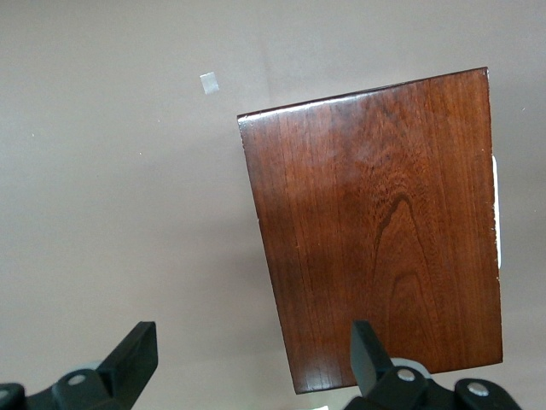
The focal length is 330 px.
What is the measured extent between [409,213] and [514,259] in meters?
0.370

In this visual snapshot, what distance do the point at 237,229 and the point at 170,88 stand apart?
25.8cm

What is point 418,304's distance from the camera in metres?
0.382

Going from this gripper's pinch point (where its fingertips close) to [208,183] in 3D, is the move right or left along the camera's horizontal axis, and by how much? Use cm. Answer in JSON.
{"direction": "left", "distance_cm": 10.4}

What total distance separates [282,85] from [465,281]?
1.247 feet

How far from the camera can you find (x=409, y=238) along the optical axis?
36.5cm

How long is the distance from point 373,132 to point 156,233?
1.366 ft

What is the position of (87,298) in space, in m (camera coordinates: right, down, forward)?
(-0.354, 0.169, 0.618)

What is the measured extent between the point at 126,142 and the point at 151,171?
0.204ft

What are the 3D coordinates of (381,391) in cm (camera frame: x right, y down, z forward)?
(3.4, 5.8, 10.5)

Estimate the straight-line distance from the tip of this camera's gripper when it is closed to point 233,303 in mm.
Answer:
467

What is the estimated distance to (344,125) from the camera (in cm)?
34.1

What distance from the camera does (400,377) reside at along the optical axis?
110mm

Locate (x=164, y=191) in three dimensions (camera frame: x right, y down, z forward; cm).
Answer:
(-19.3, -2.9, 57.1)

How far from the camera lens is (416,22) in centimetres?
50.5

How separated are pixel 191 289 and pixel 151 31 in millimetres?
441

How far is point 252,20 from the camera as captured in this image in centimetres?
51.0

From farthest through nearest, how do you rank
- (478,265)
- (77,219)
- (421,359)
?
(77,219), (421,359), (478,265)

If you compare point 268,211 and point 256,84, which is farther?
point 256,84

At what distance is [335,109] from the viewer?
0.338 metres

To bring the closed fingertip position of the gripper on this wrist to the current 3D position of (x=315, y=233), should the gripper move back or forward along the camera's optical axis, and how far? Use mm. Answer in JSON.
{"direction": "forward", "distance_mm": 202}

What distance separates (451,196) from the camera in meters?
0.354

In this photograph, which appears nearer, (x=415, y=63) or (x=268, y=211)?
(x=268, y=211)

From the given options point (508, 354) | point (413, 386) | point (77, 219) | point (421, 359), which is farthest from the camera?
point (508, 354)

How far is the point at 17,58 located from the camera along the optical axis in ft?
1.736

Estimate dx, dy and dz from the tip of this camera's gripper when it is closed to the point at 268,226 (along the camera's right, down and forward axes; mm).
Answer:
(2, -42, 201)

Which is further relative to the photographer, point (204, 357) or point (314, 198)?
point (204, 357)
